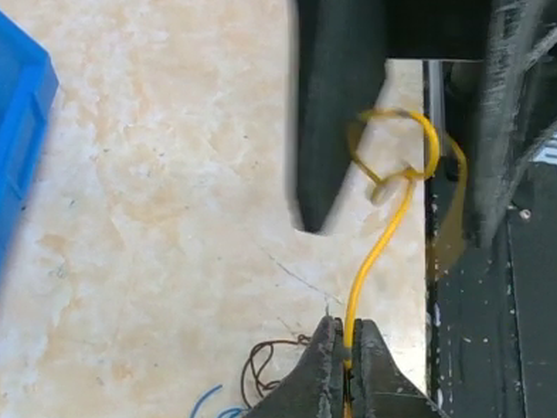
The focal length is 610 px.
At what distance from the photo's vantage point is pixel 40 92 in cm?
48.0

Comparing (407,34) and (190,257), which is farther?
(190,257)

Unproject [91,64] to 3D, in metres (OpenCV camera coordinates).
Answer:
(-0.158, -0.123, 0.558)

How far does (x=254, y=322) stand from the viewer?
0.44 m

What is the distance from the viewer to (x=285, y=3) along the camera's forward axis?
0.61 m

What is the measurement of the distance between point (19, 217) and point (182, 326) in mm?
150

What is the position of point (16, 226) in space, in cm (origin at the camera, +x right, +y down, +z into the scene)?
(-19.0, 1.4, 47.0)

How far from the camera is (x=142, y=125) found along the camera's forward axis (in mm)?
525

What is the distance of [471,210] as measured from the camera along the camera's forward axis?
0.370 feet

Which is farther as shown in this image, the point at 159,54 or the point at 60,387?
the point at 159,54

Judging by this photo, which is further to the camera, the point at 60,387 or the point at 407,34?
the point at 60,387

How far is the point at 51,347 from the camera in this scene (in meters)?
0.42

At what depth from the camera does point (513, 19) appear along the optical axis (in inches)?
4.40

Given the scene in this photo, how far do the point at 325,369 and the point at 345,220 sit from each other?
1.250 ft

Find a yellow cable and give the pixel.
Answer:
[379, 244]

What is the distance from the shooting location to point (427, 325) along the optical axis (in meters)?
0.44

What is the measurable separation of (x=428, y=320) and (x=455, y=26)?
0.31m

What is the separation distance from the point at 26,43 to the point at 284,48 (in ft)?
0.71
